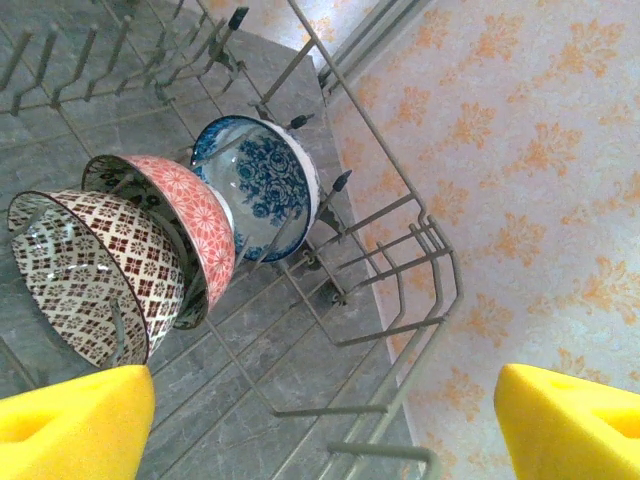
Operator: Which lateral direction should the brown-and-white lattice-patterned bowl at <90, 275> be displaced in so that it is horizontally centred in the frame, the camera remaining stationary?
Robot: Right
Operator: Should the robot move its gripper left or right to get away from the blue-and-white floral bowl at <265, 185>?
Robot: Right
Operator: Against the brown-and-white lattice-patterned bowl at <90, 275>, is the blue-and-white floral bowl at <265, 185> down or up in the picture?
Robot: Up
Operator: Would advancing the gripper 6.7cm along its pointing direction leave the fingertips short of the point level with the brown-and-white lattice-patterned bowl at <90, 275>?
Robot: Yes
